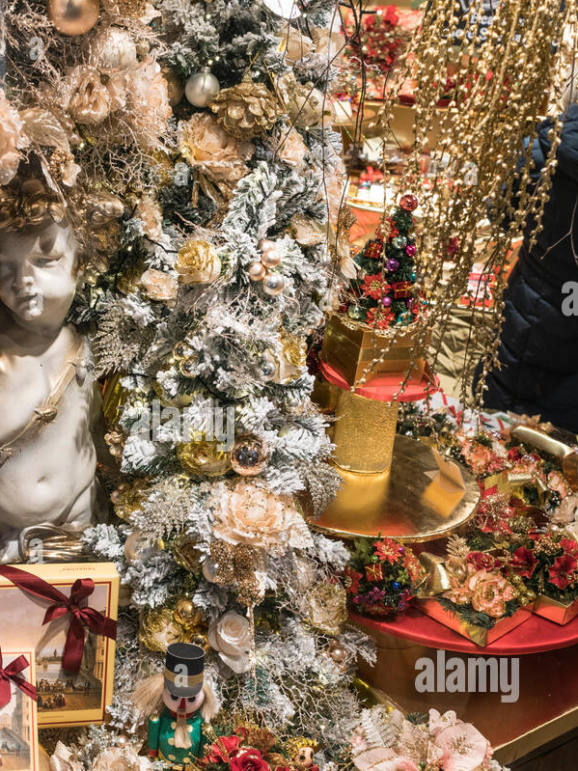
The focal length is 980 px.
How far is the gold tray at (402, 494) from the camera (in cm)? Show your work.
Endpoints: (320, 515), (473, 514)
Physical size ≈ 35.0 cm
Apparent size = sqrt((473 - 320)^2 + (515 - 514)^2) = 153 px
Distance = focal length * physical size / apparent size = 980 * 35.0 / 153 = 224.2 cm
